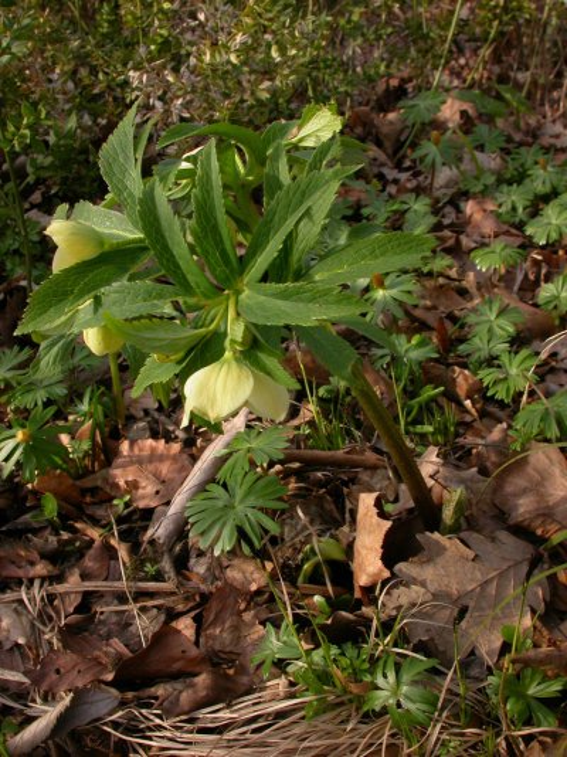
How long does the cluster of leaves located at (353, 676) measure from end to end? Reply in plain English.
It comes to about 100 mm.
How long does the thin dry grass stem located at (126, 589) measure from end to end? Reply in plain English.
It comes to about 82 mm.
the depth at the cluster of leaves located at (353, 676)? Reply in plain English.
The cluster of leaves located at (353, 676) sits about 680 mm away.
